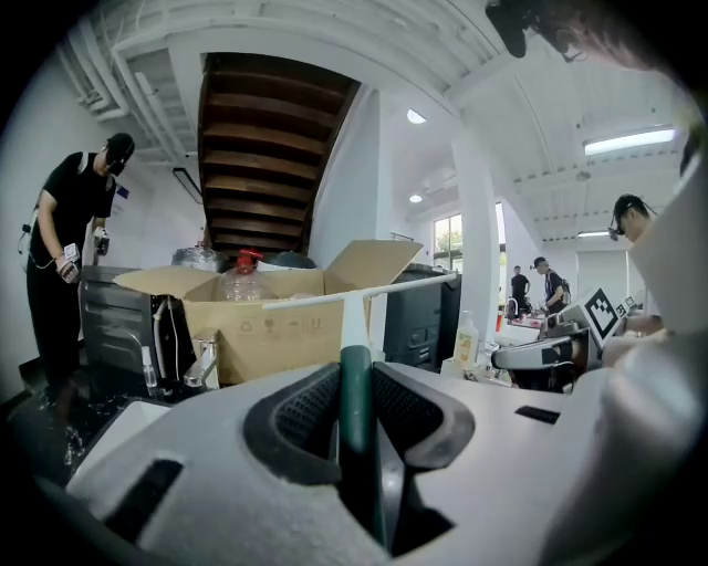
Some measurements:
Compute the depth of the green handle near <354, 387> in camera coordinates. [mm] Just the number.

92

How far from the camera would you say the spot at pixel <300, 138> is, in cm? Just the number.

125

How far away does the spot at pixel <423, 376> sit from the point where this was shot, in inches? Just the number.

3

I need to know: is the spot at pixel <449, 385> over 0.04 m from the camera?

yes

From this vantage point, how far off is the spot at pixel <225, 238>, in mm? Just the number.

1936

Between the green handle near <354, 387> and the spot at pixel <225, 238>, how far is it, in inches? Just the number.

104

